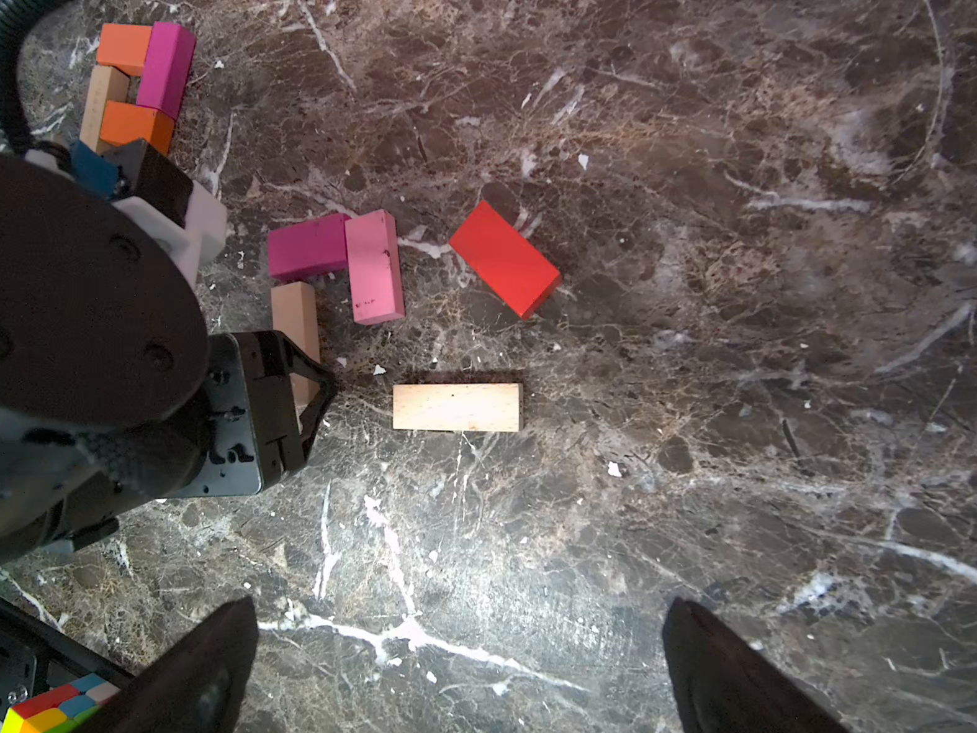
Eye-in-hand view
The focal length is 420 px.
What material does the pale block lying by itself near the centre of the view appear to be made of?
It appears to be made of light-coloured wood.
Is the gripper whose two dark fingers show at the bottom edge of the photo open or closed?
It is open.
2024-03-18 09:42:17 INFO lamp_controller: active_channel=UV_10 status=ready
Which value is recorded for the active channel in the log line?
UV_10
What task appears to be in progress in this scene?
A robot arm appears to be picking up or arranging coloured blocks on a flat surface.
